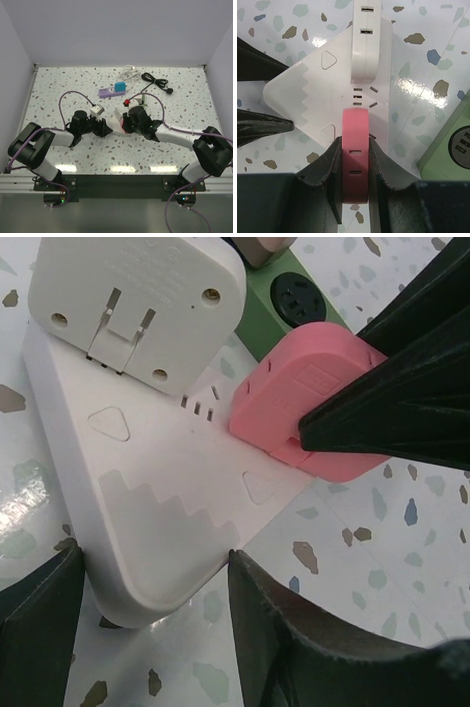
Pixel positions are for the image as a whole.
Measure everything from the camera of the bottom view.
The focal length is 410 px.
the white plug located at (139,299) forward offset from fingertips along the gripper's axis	5.0cm.
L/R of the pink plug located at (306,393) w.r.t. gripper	Right.
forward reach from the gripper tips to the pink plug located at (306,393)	4.0cm.
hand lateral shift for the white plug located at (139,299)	0.3cm left.
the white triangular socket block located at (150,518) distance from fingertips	1.7cm.
